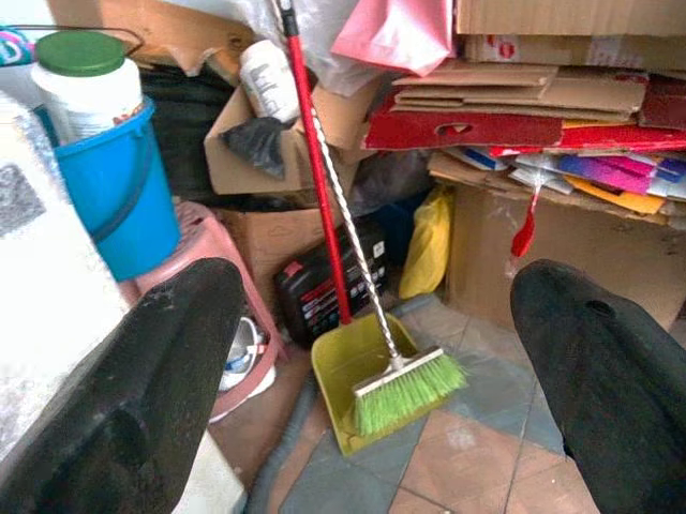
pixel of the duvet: not in the image
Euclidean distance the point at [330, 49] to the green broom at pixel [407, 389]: 69.5 cm
